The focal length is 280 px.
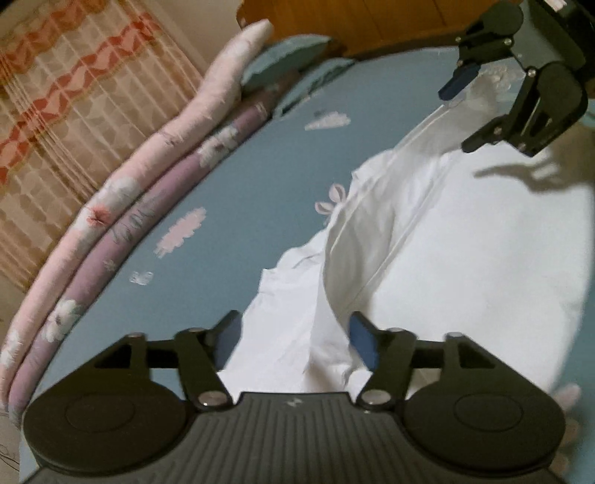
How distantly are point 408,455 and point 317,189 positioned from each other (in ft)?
1.224

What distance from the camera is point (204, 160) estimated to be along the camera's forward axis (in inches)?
31.18

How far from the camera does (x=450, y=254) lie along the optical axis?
0.201m

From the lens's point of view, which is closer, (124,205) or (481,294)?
(481,294)

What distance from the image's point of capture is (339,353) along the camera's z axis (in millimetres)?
188

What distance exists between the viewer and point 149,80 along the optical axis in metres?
1.687

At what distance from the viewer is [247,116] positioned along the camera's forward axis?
836 mm

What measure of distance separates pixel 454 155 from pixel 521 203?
100 mm

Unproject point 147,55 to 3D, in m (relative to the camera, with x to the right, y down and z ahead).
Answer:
(-1.182, -1.581, 1.590)

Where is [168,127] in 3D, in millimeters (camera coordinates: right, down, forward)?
(-395, -390, 748)

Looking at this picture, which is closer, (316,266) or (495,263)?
(495,263)

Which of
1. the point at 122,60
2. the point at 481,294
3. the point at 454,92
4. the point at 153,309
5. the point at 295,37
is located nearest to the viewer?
the point at 481,294

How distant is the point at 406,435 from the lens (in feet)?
0.145

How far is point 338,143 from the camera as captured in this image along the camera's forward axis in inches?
18.07

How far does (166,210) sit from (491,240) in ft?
2.625

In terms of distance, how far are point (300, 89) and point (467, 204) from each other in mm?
828

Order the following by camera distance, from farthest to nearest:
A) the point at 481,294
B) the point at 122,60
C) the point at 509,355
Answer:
the point at 122,60
the point at 481,294
the point at 509,355

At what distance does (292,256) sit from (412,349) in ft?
0.748

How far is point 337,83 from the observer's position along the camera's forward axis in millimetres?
790

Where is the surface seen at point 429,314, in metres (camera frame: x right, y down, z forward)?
(0.100, 0.047, 0.183)

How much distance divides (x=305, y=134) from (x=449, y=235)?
0.452 meters

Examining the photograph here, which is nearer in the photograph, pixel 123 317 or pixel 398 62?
pixel 123 317

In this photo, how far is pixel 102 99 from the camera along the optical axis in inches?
59.91
